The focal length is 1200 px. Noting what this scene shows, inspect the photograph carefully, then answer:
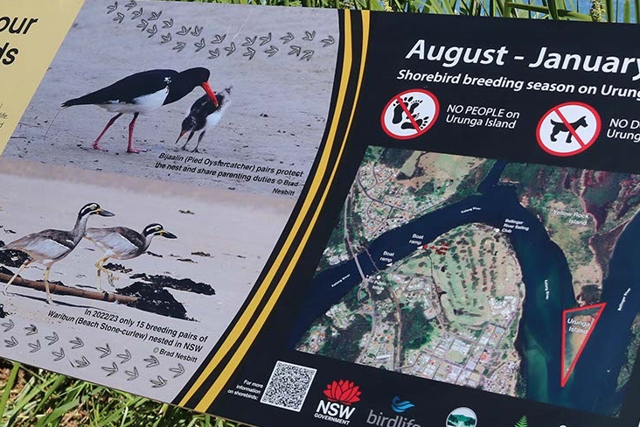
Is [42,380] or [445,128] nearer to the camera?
[445,128]

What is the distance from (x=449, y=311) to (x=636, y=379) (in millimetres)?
237

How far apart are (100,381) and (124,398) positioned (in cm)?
147

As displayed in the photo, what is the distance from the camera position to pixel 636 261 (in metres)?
1.45

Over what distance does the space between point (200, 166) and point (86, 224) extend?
0.64 ft

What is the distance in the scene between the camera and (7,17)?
2191 millimetres

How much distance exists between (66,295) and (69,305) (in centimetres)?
2

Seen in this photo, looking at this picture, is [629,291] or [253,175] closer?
[629,291]

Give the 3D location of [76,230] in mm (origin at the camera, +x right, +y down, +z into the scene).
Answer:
(-368, 27, 1800)

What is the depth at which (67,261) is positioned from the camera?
177cm

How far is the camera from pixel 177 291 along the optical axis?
65.3 inches

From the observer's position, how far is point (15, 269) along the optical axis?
1.81 metres

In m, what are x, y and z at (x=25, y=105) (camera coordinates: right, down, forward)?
(-0.51, -0.18, 2.04)

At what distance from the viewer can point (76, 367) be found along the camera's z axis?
1.66 m

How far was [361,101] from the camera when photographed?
1.73m

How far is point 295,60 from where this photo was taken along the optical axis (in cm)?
182

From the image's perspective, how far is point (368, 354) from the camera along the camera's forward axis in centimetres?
150

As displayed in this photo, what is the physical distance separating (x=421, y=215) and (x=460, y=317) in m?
0.15

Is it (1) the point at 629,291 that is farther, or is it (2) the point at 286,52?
(2) the point at 286,52

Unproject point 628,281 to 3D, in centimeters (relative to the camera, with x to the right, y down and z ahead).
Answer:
(35, 7, 144)

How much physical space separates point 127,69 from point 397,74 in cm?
48

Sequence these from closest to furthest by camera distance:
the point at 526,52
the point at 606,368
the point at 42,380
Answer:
the point at 606,368, the point at 526,52, the point at 42,380

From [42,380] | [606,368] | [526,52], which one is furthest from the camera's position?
[42,380]
